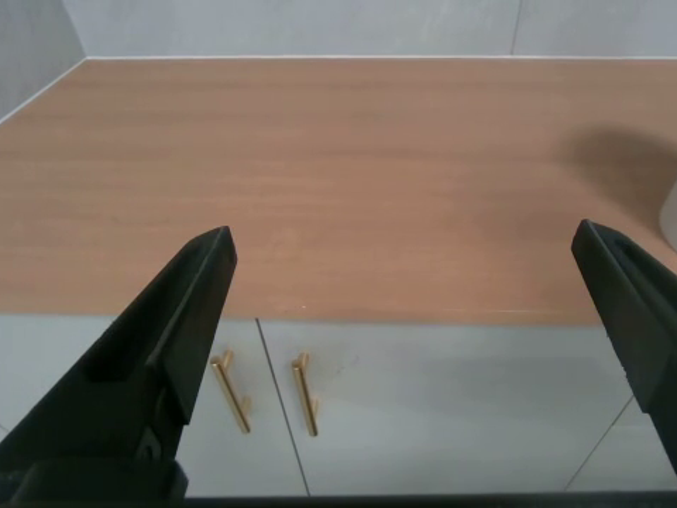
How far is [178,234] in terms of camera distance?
48.3 cm

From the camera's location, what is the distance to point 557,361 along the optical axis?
445 millimetres

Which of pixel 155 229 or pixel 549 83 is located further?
pixel 549 83

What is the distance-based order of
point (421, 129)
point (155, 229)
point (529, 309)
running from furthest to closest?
point (421, 129)
point (155, 229)
point (529, 309)

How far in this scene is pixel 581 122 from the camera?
620mm

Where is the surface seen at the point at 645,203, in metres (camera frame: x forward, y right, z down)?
(0.476, 0.335, -0.055)

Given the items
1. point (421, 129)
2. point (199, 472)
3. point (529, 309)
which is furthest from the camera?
point (199, 472)

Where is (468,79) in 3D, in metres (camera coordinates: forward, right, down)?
(0.742, 0.214, -0.286)

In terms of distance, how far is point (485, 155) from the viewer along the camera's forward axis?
0.565 m

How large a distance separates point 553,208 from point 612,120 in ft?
0.819

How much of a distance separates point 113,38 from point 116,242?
0.575m

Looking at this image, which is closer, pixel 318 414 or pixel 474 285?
pixel 474 285

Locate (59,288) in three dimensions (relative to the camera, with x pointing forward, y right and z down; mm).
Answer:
(441, -257, 32)

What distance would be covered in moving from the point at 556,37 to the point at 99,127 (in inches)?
29.86

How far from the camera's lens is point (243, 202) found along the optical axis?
0.519 meters

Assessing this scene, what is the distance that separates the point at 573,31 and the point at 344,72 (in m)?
0.407

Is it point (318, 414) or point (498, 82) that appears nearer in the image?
point (318, 414)

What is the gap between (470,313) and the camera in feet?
1.262

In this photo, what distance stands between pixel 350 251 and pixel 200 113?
1.250 feet

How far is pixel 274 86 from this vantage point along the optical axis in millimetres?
752

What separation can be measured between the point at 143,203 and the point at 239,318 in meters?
0.207

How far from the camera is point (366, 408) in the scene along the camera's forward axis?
552mm

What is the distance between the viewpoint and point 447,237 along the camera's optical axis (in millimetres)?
454
